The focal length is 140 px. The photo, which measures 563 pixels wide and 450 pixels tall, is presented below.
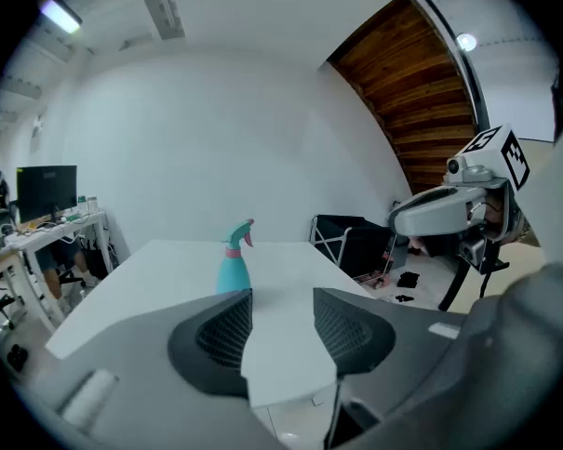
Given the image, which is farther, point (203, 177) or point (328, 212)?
point (328, 212)

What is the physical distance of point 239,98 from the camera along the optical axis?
0.947 metres

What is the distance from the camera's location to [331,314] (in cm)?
7.8

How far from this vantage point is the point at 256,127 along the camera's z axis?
1069 mm

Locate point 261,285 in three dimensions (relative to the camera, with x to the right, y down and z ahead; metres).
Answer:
(-0.056, 0.172, 0.375)

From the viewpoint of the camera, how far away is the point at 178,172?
3.151 ft

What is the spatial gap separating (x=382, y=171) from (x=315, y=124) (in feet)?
3.733

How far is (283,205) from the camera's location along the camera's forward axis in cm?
132.3

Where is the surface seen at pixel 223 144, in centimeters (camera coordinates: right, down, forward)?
(-48.3, -66.7, 102.5)

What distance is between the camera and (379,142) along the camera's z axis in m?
1.476

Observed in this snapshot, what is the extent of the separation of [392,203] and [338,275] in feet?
6.787

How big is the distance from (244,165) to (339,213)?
3.710 feet

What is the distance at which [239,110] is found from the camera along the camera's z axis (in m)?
0.981

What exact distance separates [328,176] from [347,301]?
150.6cm

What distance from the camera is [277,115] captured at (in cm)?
109.0

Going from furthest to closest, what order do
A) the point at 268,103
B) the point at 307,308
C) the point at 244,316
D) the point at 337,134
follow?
the point at 337,134
the point at 268,103
the point at 307,308
the point at 244,316

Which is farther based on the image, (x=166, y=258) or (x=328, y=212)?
(x=328, y=212)

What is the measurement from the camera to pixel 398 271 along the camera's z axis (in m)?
1.887

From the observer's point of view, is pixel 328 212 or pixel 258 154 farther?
pixel 328 212

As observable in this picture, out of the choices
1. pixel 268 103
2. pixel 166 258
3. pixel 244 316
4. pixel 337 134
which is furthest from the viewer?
pixel 337 134

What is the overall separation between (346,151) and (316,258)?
4.564ft

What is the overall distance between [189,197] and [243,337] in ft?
4.116

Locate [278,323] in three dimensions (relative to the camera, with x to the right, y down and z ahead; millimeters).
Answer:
(-7, 207, 261)
